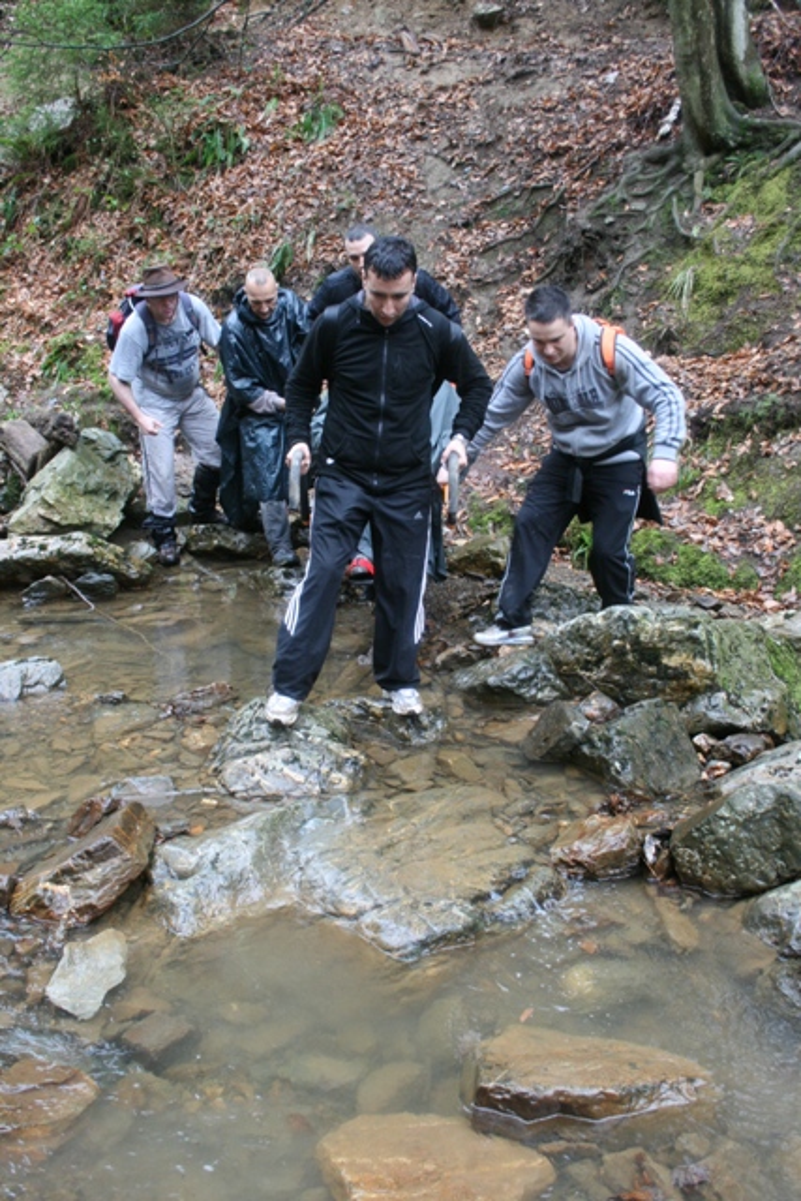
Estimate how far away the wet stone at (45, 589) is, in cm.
707.8
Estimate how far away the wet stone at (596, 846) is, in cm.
384.2
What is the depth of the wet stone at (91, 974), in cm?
320.3
